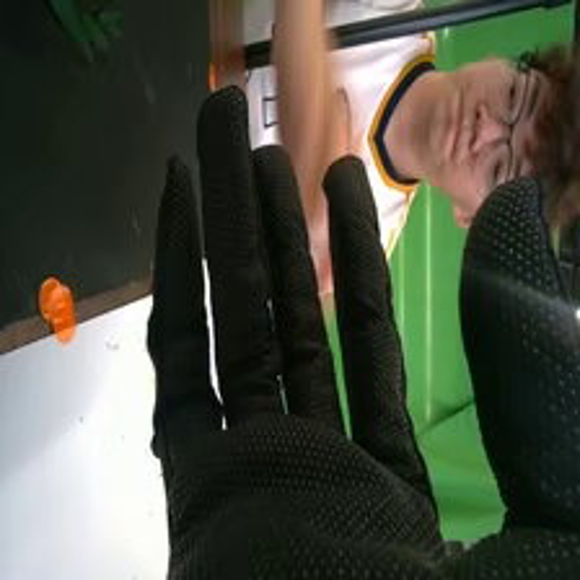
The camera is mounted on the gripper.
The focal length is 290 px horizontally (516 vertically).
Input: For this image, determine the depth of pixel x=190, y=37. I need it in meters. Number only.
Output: 0.287
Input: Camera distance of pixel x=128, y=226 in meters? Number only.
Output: 0.202
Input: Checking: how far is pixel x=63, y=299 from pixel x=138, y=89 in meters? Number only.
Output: 0.104
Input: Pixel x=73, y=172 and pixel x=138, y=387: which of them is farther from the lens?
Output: pixel x=138, y=387
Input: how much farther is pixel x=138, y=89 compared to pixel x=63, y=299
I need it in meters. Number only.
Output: 0.059
